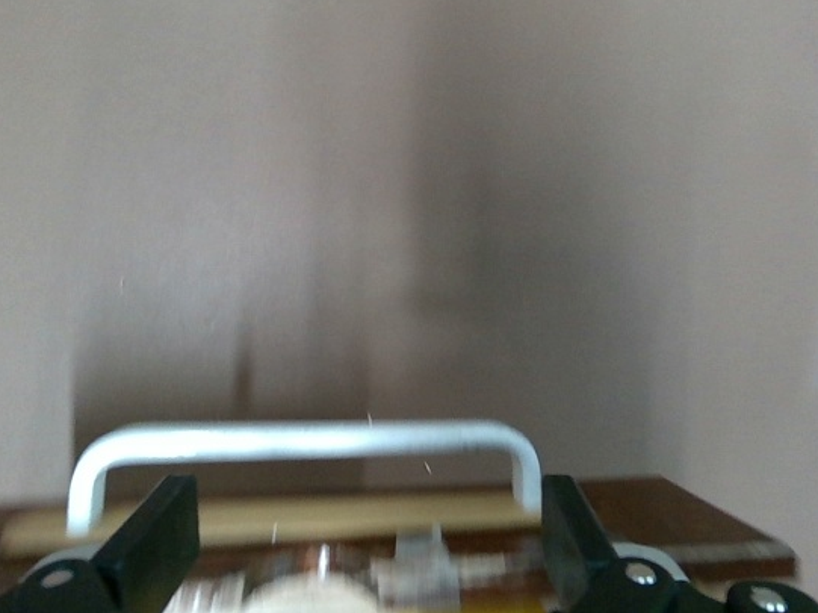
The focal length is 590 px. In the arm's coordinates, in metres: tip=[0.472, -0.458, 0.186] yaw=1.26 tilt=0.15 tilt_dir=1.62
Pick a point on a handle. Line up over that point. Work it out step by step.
Handle: pixel (188, 450)
Spot straight below the gripper: (347, 359)
Error right in the picture ≈ -0.069 m
Error up in the picture ≈ -0.015 m
Picture right, in the arm's axes = (cos(yaw), sin(yaw)) = (cos(1.26), sin(1.26)) = (0.306, 0.952)
Picture up, in the arm's axes = (-sin(yaw), cos(yaw)) = (-0.952, 0.306)
Move = error right · picture right + error up · picture up = -0.069 · (0.306, 0.952) + (-0.015) · (-0.952, 0.306) = (-0.007, -0.070) m
New position = tip + move = (0.472, -0.458) + (-0.007, -0.070) = (0.465, -0.528) m
Distance to move = √((-0.007)² + (-0.070)²) = 0.070 m
Lined up already (within 0.02 m)? 0.070 ≥ 0.02, so no
